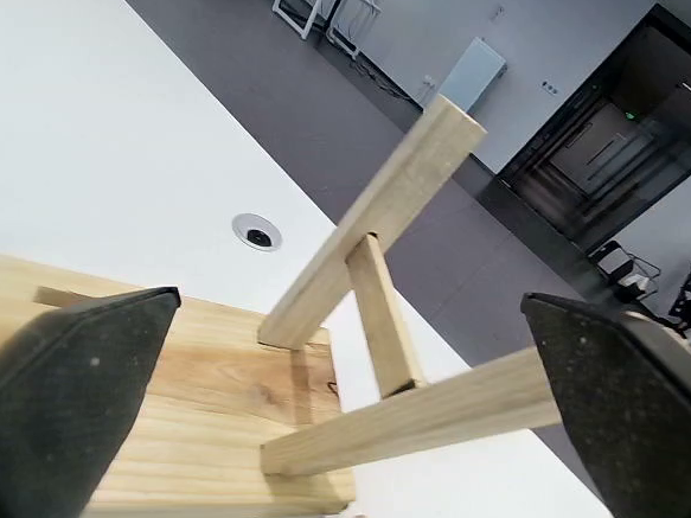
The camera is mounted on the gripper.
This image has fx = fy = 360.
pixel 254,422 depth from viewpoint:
226 mm
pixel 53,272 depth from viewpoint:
230 mm
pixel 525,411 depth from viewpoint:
113 mm
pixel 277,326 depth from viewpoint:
261 mm
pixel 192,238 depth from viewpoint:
348 mm
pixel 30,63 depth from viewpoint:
397 mm
